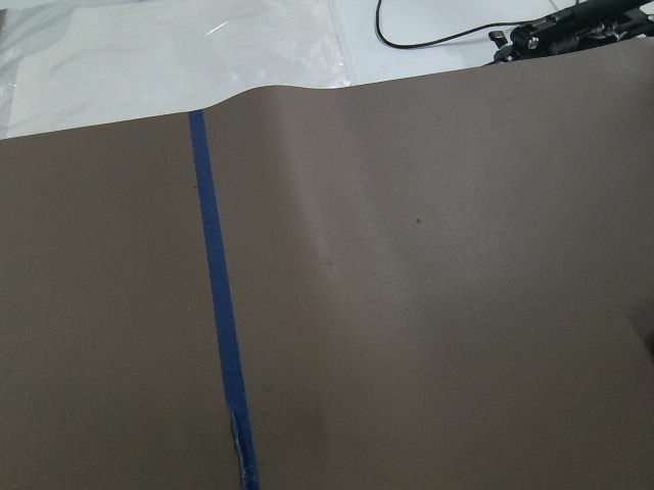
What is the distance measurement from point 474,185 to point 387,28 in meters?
0.307

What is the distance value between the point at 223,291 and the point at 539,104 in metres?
0.250

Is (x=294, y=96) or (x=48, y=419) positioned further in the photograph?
(x=294, y=96)

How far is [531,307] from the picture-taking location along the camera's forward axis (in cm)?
25.9

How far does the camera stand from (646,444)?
22.7 cm

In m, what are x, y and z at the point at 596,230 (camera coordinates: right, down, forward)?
(0.160, -0.011, 0.284)

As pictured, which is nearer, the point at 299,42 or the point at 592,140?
the point at 592,140

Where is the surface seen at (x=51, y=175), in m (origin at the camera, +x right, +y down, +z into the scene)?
(-0.172, -0.045, 0.296)

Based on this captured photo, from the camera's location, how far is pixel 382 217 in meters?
0.286

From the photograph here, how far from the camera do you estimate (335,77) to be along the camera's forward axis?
1.599 ft

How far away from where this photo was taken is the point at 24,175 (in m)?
0.296

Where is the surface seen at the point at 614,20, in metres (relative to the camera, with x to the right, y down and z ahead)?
(0.287, -0.227, 0.471)

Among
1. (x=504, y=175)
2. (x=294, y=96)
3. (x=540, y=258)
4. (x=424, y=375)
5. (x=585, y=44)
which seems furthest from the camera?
(x=585, y=44)

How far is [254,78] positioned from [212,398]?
1.145ft

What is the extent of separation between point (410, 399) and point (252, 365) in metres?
0.081

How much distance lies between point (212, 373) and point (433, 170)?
0.180m

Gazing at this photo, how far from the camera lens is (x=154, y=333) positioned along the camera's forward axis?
250mm

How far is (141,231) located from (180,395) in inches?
3.95

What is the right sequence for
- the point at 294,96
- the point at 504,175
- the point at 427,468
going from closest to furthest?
the point at 427,468 → the point at 504,175 → the point at 294,96

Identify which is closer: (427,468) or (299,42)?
(427,468)

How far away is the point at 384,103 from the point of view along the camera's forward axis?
33.0cm

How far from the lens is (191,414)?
231mm

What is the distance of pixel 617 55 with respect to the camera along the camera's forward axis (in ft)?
1.165
